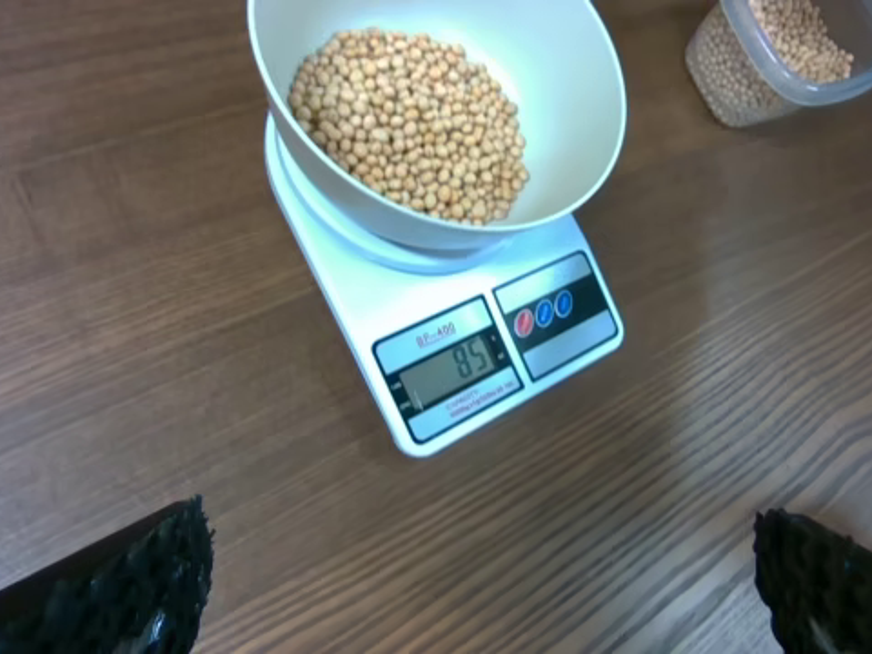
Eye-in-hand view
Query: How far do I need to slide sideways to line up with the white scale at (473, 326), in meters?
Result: Left: 0.012 m.
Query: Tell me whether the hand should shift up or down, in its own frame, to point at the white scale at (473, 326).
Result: Down.
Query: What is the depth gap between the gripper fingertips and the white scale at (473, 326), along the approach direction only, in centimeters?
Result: 20.6 cm.
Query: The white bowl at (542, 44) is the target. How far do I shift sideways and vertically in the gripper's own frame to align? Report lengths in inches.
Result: Right: 0.9 in / up: 2.8 in.
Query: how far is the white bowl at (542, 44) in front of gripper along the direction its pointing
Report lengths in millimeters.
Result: 271 mm.
